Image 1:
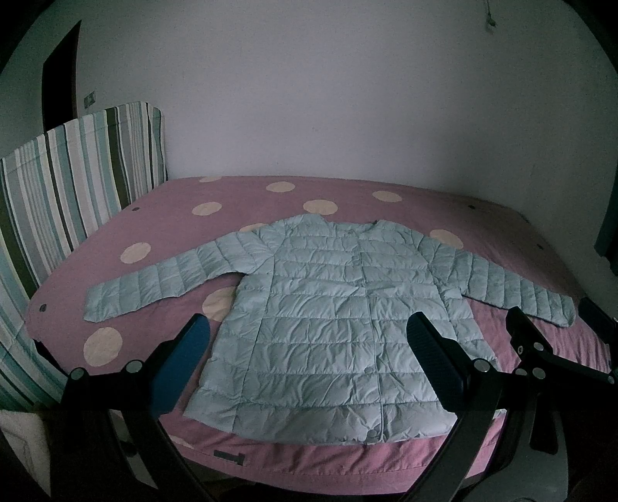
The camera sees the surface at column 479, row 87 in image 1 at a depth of 620 mm.
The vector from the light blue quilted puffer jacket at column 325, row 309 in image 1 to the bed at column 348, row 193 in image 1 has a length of 555 mm.
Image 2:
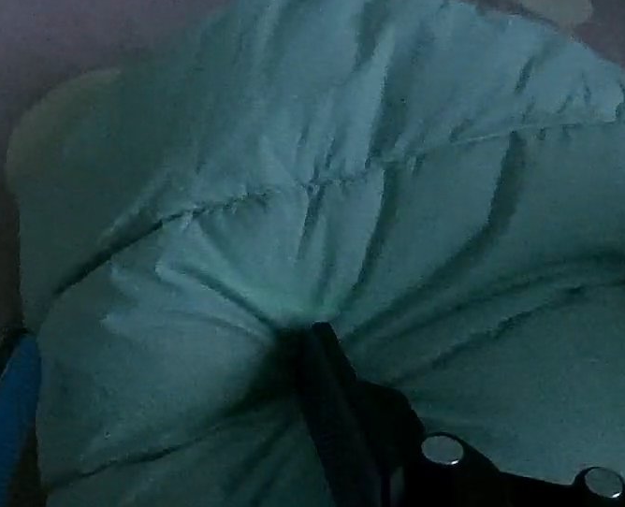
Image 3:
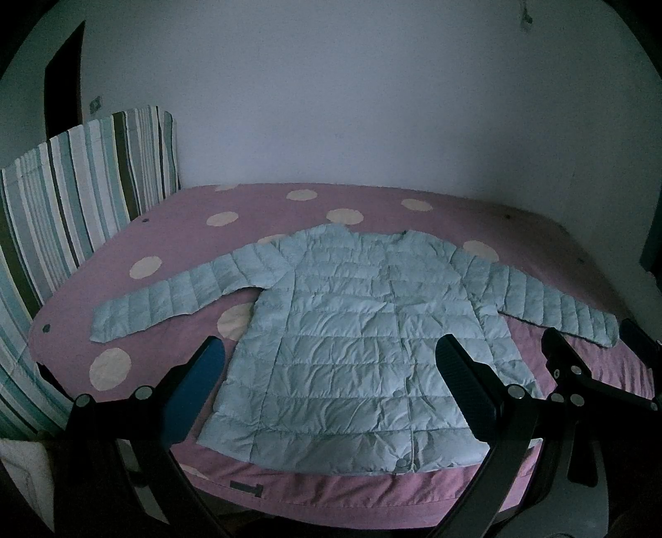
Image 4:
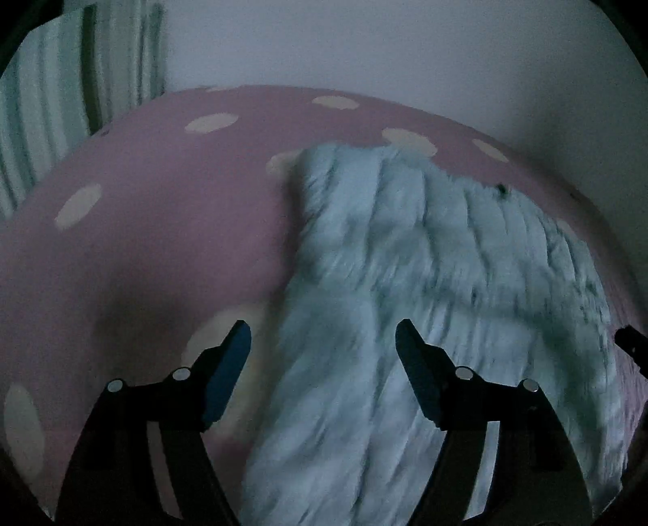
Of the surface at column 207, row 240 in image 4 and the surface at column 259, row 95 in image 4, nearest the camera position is the surface at column 207, row 240 in image 4.
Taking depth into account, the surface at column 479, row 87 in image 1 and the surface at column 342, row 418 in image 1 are 1194 mm apart.
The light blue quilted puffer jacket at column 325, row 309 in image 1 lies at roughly 393 mm from the camera.
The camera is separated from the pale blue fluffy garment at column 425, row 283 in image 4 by 182 mm.
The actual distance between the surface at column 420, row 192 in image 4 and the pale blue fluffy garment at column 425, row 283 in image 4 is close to 133 mm.
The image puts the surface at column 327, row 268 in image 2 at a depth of 118 mm.
